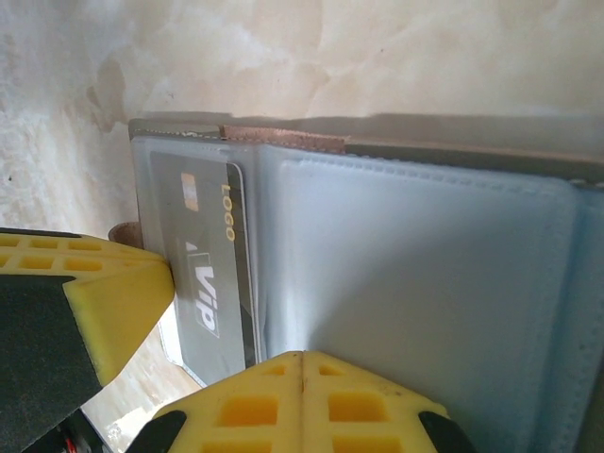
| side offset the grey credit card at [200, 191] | 3 cm to the left |
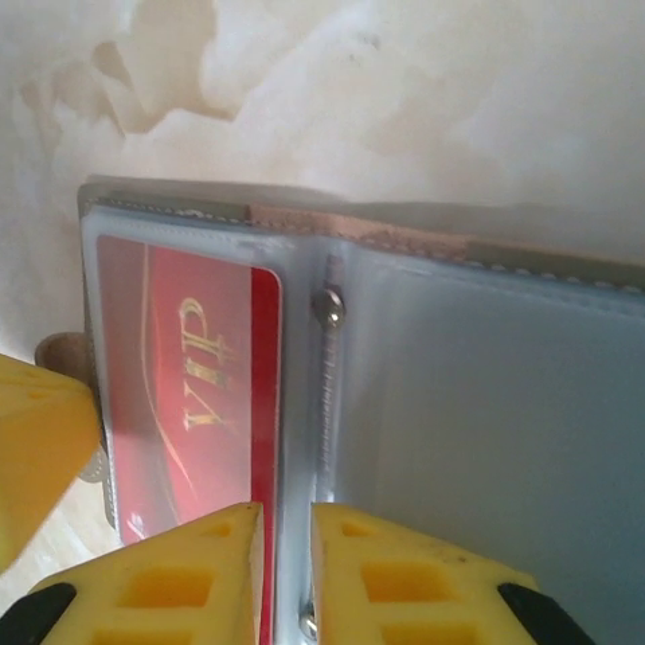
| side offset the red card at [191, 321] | 2 cm to the left |
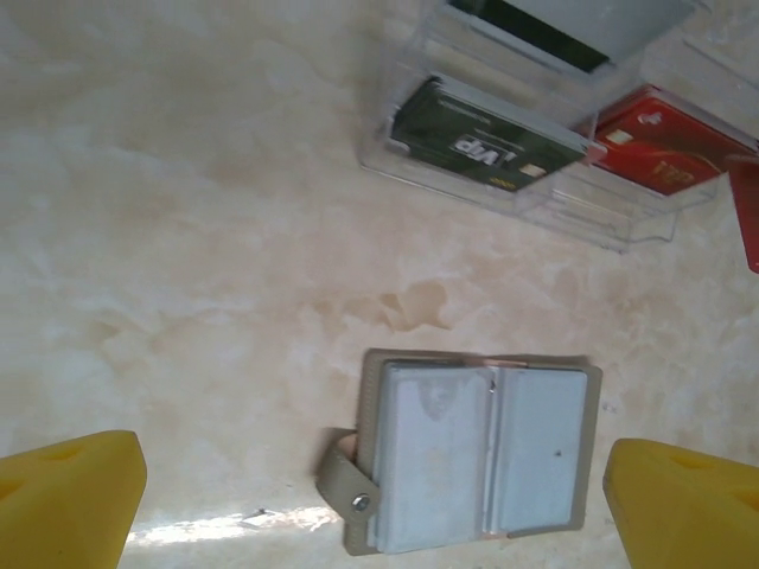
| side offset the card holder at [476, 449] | 6 cm to the right |
